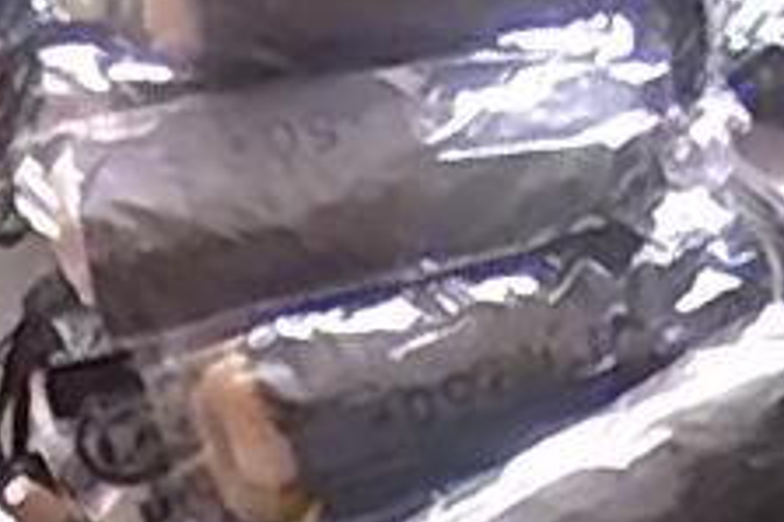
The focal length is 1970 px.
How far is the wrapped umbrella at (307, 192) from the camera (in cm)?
56.8
